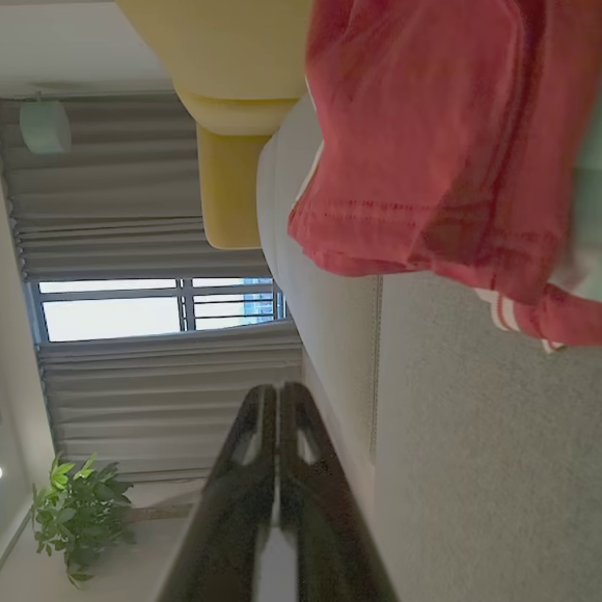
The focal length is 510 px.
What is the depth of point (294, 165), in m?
1.047
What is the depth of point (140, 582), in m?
3.256
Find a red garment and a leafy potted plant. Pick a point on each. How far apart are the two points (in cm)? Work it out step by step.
Red garment: at (459, 28), depth ≈ 14.0 cm
Leafy potted plant: at (80, 502), depth ≈ 337.4 cm
Gap in the image plane ≈ 169.0 cm
Depth gap = 337.4 − 14.0 = 323.4 cm
Total distance = √(gap in the image plane² + depth gap²) = √(169.0² + 323.4²) = 364.9 cm
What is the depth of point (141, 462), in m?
4.235
